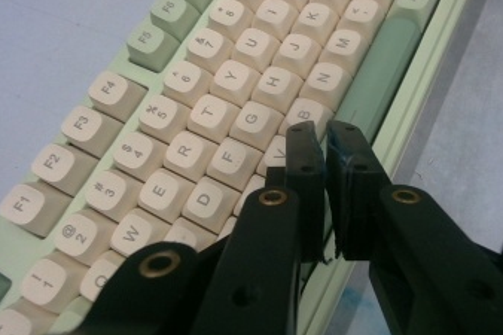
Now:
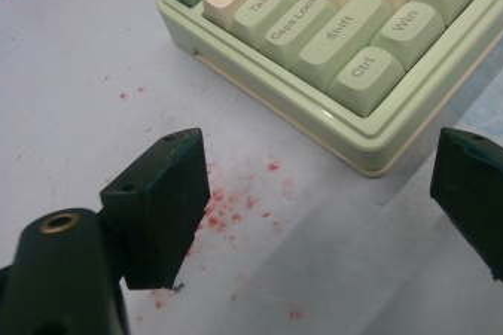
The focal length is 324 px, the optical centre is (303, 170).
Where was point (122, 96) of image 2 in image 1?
out of view
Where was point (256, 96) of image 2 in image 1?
out of view
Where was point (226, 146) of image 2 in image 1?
out of view
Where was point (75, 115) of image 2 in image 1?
out of view
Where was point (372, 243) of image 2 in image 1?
out of view
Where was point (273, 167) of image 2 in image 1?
out of view
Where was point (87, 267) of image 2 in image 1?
on the gripper
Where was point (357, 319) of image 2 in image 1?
out of view
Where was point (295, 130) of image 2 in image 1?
out of view
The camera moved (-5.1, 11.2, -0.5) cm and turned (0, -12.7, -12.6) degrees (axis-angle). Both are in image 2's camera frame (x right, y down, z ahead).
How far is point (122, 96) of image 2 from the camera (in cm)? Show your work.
Match in image 1: out of view, so can't triangulate
Depth ≈ 18.4 cm
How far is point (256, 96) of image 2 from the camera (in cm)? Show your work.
Match in image 1: out of view, so can't triangulate
Depth ≈ 15.1 cm
